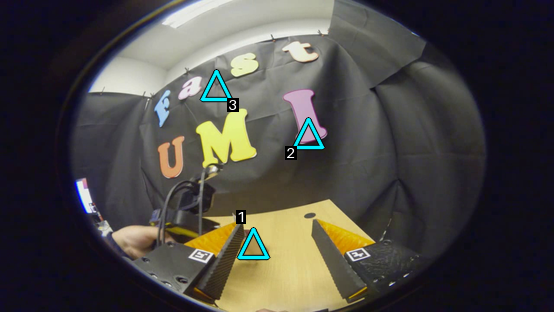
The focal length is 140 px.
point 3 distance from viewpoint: 0.786 m
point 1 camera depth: 0.311 m
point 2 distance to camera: 0.629 m
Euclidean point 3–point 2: 0.762 m
